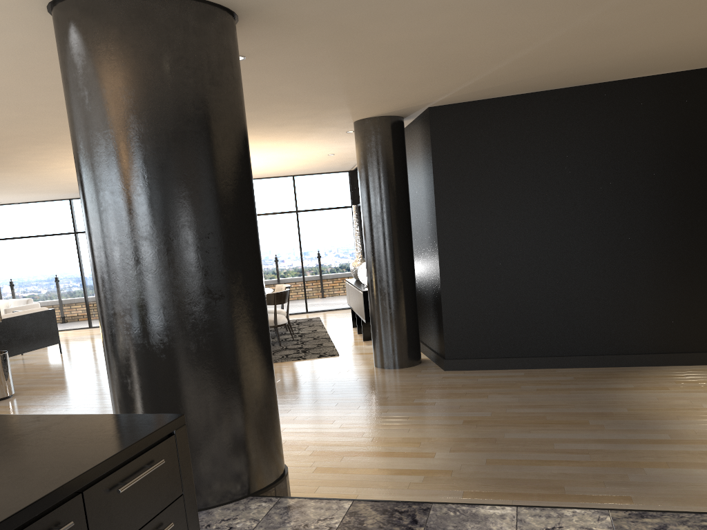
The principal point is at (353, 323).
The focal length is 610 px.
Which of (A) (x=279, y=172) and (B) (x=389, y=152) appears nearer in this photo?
(B) (x=389, y=152)

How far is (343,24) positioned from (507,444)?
2.91 metres

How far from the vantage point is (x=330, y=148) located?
8593 mm

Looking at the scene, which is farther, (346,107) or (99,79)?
(346,107)

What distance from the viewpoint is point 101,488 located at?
1.50 metres

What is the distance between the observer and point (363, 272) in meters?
8.53

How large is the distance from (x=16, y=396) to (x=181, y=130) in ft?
18.3

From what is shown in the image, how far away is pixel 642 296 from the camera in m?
5.91

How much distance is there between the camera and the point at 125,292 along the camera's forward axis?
295 centimetres

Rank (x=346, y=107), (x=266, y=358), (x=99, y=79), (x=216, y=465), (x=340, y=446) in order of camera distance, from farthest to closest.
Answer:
(x=346, y=107) → (x=340, y=446) → (x=266, y=358) → (x=216, y=465) → (x=99, y=79)

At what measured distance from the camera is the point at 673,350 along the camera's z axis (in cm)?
592

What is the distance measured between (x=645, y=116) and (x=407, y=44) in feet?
9.53

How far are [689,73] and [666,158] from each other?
2.46ft

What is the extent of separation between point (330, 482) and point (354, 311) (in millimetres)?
5677

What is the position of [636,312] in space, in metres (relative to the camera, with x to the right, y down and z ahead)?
(2.77, -0.11, 5.95)

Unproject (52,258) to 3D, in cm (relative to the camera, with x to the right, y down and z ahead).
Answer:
(-632, -136, 1281)

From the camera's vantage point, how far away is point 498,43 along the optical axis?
4.12 metres

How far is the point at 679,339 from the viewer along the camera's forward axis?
589 cm

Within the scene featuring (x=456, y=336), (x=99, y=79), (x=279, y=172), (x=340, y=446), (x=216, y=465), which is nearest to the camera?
(x=99, y=79)

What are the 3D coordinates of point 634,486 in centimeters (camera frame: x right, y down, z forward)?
(160, 93, 347)

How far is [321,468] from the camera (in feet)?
13.6

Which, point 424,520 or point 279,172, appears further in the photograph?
point 279,172

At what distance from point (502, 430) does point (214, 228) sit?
2692 mm
